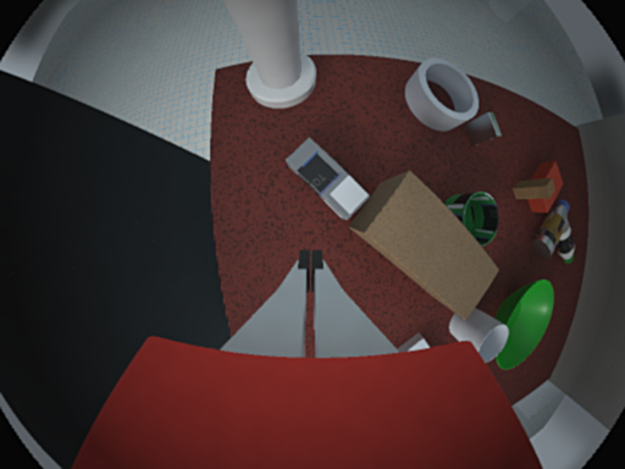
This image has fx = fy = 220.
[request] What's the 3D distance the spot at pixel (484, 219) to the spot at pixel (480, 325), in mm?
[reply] 143
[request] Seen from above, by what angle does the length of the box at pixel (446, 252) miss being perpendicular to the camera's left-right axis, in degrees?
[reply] 50
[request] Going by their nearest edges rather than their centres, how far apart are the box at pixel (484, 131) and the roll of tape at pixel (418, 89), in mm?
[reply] 10
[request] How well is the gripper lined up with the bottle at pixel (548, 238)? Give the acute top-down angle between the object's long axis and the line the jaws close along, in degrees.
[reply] 41
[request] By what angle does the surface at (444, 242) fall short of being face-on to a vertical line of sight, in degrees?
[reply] 0
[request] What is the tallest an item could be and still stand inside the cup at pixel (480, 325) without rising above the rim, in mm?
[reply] 74
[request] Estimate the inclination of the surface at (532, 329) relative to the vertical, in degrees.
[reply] 34
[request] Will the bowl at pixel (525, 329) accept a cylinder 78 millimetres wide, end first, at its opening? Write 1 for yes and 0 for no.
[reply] 1
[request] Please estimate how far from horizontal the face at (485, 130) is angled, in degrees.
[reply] 90
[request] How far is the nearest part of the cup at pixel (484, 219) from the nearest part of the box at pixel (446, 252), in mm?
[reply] 7
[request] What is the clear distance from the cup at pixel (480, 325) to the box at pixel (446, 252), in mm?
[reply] 60
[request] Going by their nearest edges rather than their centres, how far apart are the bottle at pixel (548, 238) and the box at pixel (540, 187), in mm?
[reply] 80
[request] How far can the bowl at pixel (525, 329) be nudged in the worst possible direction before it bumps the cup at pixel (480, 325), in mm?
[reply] 11
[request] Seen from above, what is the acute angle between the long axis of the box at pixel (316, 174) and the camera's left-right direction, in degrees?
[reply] 44
